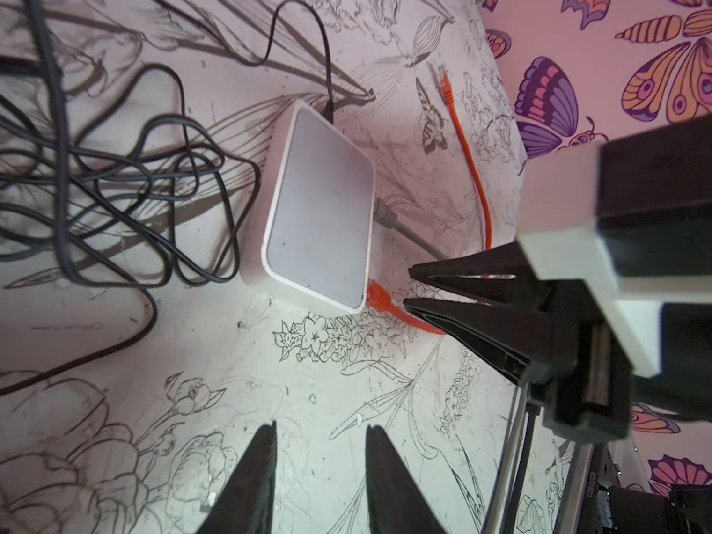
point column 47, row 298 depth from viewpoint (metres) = 0.097
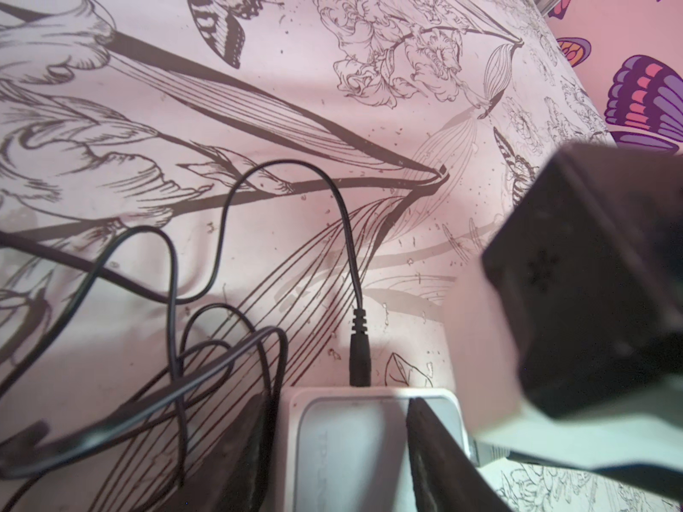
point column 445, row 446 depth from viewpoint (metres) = 0.070
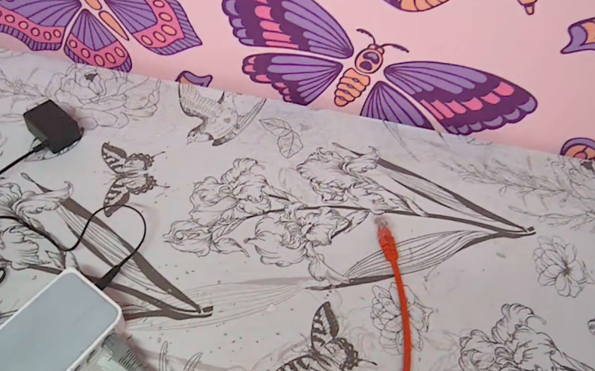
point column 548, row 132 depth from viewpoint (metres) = 0.604
